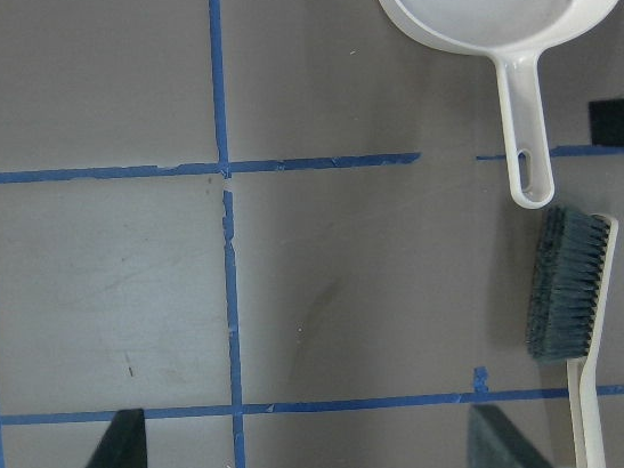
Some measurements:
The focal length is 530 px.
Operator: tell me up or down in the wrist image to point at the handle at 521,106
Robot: Up, toward the handle at 521,106.
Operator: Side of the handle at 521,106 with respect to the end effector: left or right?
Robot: I'd say right.
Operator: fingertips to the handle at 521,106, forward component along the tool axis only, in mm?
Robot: 302 mm in the pointing direction.
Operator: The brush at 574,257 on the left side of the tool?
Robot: Nope.
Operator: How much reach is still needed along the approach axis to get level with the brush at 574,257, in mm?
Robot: 339 mm ahead.
